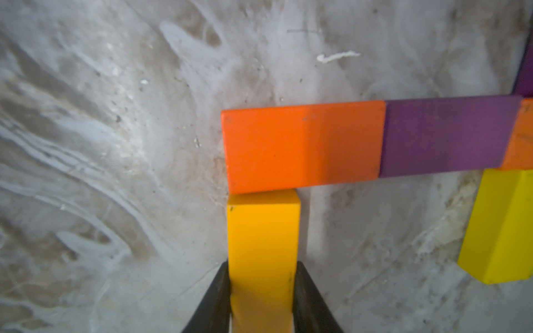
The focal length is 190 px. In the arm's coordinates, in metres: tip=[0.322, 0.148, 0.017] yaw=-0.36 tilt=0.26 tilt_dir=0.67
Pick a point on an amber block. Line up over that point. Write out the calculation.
Amber block: at (262, 236)
Going straight down, the gripper lands at: (263, 271)
Error right in the picture ~ -0.002 m
Error up in the picture ~ 0.027 m
Picture right, in the arm's axes = (cos(yaw), sin(yaw)) = (cos(-0.36), sin(-0.36)) = (0.936, -0.352)
Picture up, in the arm's axes = (-sin(yaw), cos(yaw)) = (0.352, 0.936)
Move = error right * picture right + error up * picture up = -0.002 * (0.936, -0.352) + 0.027 * (0.352, 0.936) = (0.008, 0.026) m
Target = tip + move = (0.322, 0.148) + (0.008, 0.026) = (0.330, 0.174) m
Length of the move = sqrt(0.008**2 + 0.026**2) = 0.027 m
Lined up before moving (within 0.02 m)? 0.027 >= 0.02, so no
